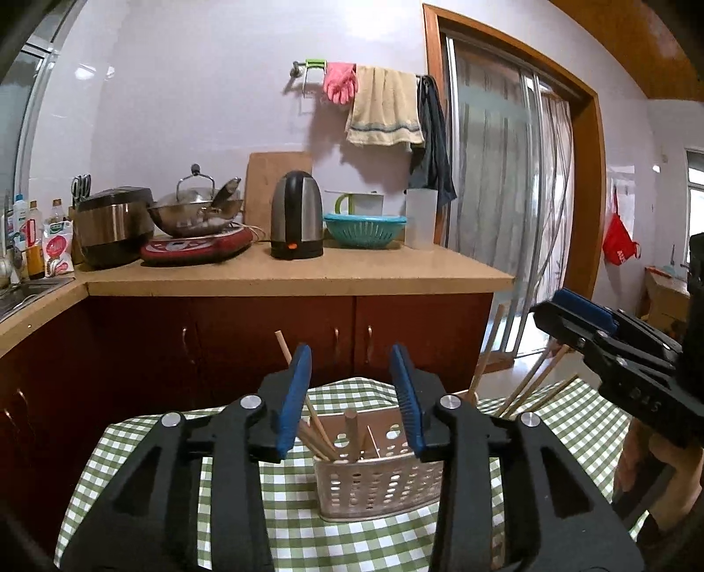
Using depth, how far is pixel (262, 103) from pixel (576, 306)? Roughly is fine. Somewhere around 118 cm.
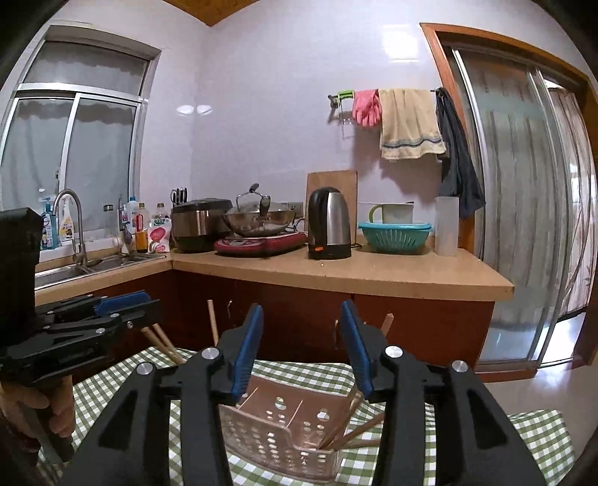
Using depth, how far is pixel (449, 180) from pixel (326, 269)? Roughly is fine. Somewhere around 66 cm.
